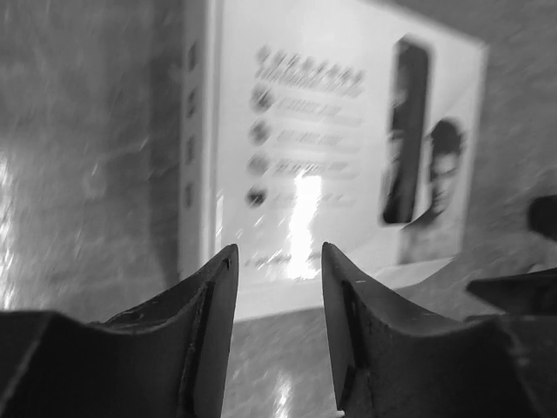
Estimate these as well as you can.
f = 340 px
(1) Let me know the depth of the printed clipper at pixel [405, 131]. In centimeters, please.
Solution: I'd say 27.8 centimetres.
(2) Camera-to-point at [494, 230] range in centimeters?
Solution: The point at [494, 230] sits about 49.7 centimetres away.
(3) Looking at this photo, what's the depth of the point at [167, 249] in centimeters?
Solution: Somewhere near 25.6 centimetres.
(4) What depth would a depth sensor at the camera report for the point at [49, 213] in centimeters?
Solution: Depth: 21.3 centimetres.
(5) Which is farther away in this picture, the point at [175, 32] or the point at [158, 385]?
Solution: the point at [175, 32]
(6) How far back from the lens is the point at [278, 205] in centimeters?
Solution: 22.7 centimetres from the camera.
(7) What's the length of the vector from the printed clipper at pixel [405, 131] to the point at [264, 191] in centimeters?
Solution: ~13.7 centimetres
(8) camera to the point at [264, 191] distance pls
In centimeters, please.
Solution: 22.0 centimetres, roughly.
